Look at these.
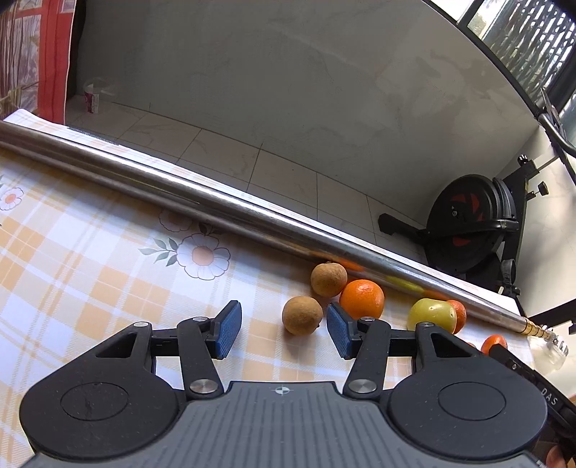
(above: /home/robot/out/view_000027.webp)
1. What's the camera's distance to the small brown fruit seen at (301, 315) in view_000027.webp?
about 17.0 cm
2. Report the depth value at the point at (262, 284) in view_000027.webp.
about 19.4 cm
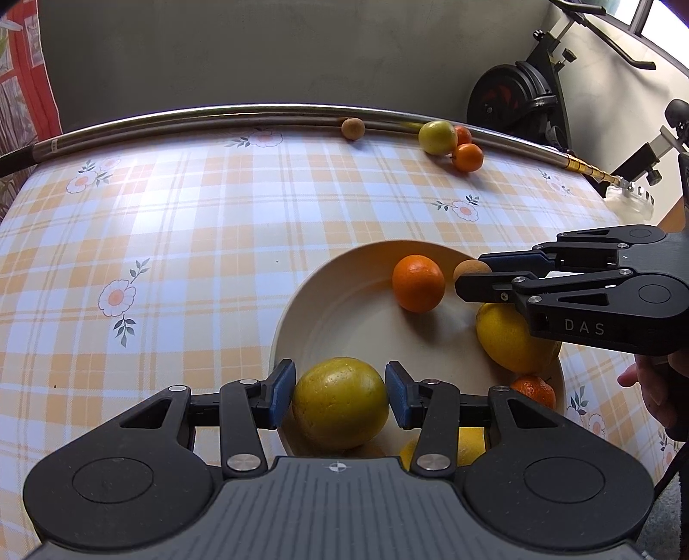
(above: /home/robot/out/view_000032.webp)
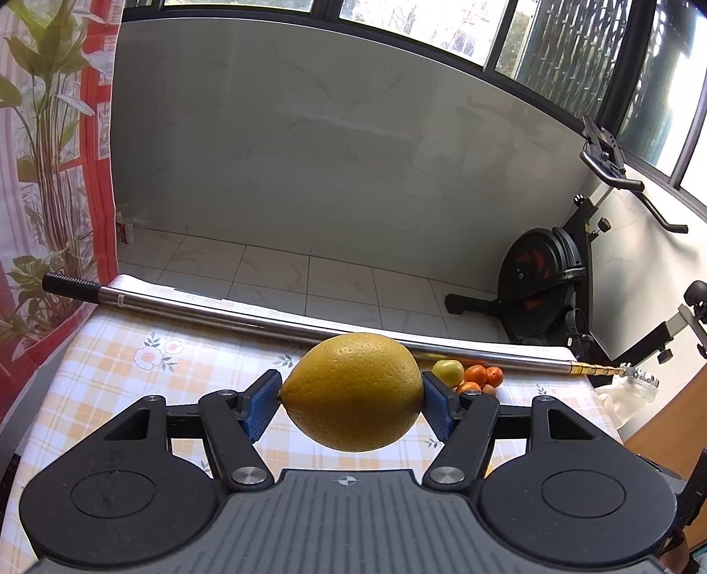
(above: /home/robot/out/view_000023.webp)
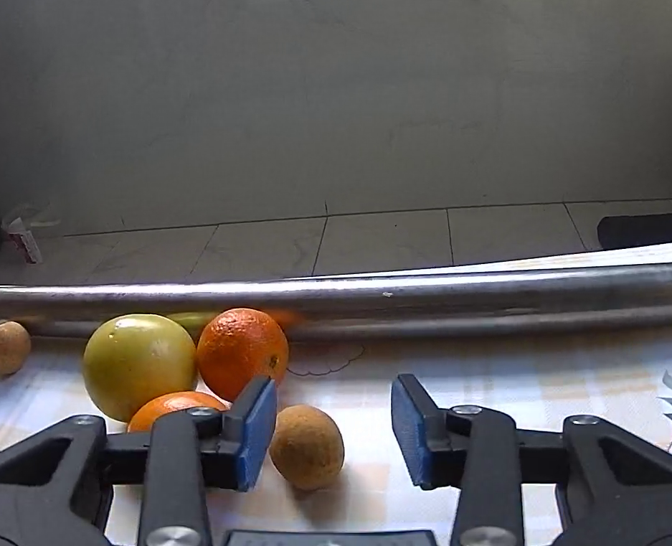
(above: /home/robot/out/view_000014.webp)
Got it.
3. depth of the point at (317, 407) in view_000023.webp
about 12.1 cm
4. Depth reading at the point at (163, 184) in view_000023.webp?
about 124.9 cm
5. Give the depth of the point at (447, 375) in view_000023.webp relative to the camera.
about 44.9 cm
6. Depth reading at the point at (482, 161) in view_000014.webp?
about 119.8 cm
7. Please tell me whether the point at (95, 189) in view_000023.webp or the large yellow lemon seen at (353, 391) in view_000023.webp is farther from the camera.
the point at (95, 189) in view_000023.webp
